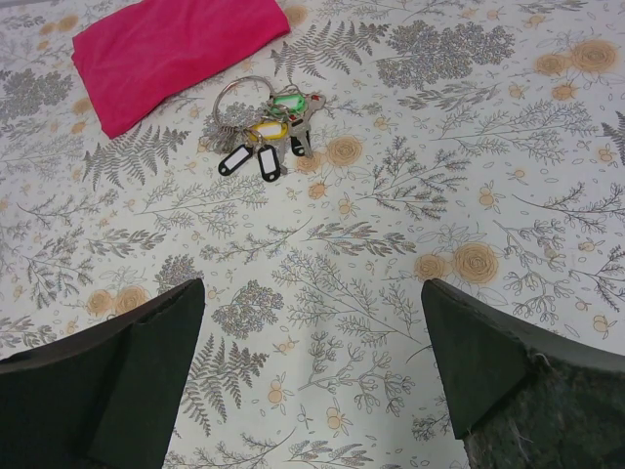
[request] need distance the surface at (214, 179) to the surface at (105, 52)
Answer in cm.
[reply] 28.7 cm
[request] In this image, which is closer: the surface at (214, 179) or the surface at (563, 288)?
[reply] the surface at (563, 288)
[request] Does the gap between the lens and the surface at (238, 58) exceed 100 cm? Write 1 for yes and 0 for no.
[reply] 0
